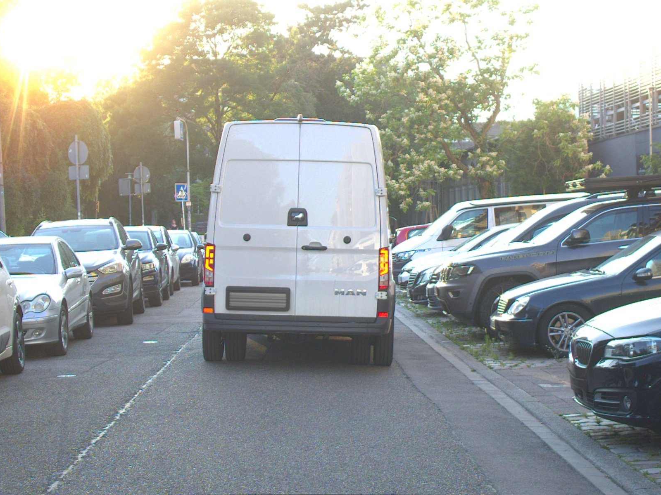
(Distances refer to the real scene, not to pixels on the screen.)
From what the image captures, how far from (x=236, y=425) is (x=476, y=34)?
54856 millimetres

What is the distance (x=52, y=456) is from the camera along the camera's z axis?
913cm

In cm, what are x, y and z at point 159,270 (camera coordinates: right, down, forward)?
(-320, 43, 2644)

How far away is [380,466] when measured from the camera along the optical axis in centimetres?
882

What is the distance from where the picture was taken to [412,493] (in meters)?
7.99

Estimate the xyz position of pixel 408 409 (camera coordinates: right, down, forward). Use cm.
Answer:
(63, 131, 1156)

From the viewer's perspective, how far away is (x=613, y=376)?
9287mm

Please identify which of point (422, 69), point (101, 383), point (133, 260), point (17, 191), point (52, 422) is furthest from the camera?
point (422, 69)

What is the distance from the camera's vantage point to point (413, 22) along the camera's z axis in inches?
2486

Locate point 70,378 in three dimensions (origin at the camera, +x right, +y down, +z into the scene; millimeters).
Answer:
(-2575, 1294, 13960)

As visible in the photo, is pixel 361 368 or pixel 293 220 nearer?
pixel 293 220

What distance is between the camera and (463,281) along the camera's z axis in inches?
732

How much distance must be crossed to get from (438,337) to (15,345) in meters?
7.72

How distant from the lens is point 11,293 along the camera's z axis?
43.9 feet

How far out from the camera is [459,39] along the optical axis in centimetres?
6455

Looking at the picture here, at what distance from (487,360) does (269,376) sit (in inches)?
132

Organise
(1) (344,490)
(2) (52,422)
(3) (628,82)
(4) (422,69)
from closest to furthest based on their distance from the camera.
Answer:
(1) (344,490)
(2) (52,422)
(4) (422,69)
(3) (628,82)

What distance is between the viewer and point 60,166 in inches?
1719

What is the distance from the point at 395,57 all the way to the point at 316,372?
49177 mm

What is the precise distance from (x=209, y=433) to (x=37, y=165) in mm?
33941

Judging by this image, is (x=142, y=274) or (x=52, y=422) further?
(x=142, y=274)

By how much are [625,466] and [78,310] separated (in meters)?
9.33

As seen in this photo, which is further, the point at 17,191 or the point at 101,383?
the point at 17,191
